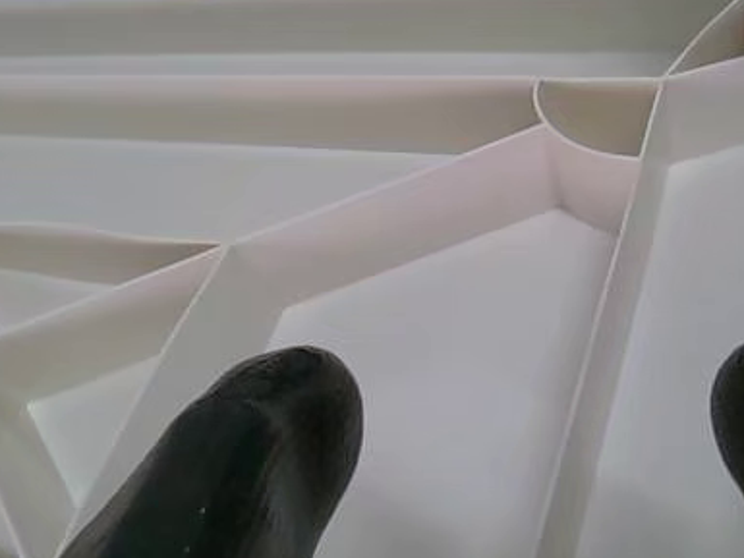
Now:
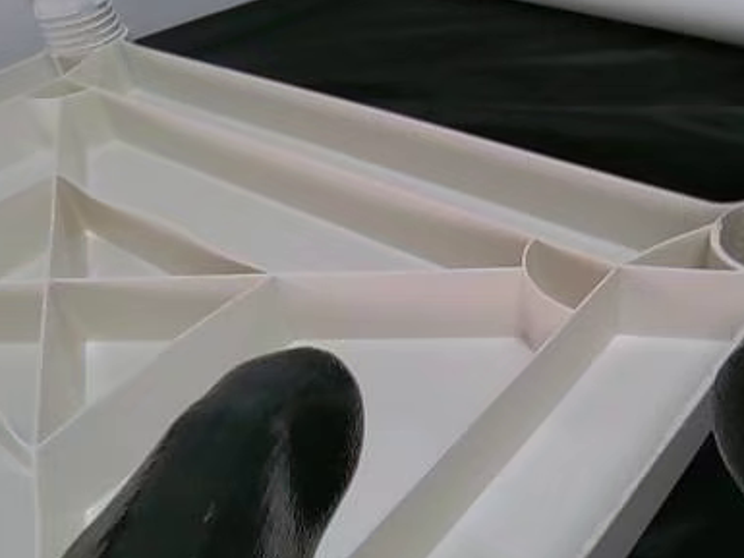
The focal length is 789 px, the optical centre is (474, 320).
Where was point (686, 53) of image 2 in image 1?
out of view
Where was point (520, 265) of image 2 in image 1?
[540, 121]
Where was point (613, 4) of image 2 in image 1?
out of view
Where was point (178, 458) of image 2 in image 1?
on the gripper
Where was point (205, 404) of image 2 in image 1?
on the gripper
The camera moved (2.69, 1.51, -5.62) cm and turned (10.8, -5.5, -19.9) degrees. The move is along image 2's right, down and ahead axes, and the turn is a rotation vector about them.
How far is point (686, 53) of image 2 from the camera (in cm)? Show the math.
Match in image 1: out of view, so can't triangulate
Depth ≈ 41.5 cm
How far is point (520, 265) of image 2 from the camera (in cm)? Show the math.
Match in image 1: (540, 121)
Lens distortion: small
With the camera's turn undone = (540, 121) rotated by (-10.8, 5.5, 19.9) degrees = (651, 316)
Disparity in x = 651 - 520 = 131 px
Pixels from centre = 651 - 474 = 177 px
Depth = (focal length · move right - pixels from centre · move ahead) / disparity = (789 · 2.69 - 177 · (-5.62)) / 131 = (2122.41 - (-994.74)) / 131 = 3117.15 / 131 = 23.8 cm
